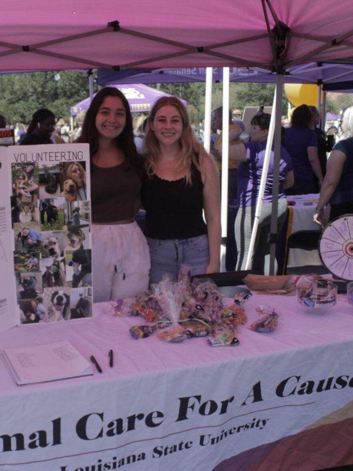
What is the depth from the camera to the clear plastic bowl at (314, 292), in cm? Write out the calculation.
Edges: (296, 292), (337, 292)
Physical span across the line of sight ≈ 15.9 cm
Apparent span = 337 − 296 = 41 px
Focal length ≈ 520 px
Distance from the camera = focal length × physical span / apparent span = 520 × 15.9 / 41 = 201.7 cm
